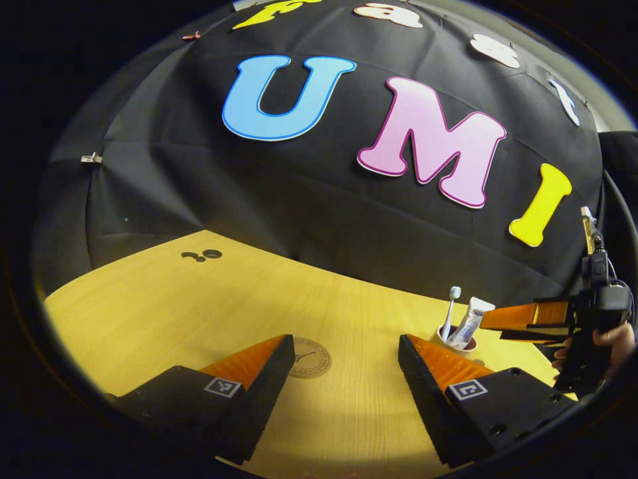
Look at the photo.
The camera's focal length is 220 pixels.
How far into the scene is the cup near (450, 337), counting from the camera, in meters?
0.242 meters or so.

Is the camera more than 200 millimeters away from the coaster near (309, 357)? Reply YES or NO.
YES

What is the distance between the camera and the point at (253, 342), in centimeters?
Approximately 28.0 centimeters.

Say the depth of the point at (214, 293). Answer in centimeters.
Roughly 36.8 centimeters from the viewpoint.

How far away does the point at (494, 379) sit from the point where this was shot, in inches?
It's 2.0 inches away.

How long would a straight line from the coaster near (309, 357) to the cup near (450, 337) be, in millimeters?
Straight line: 217 millimeters.

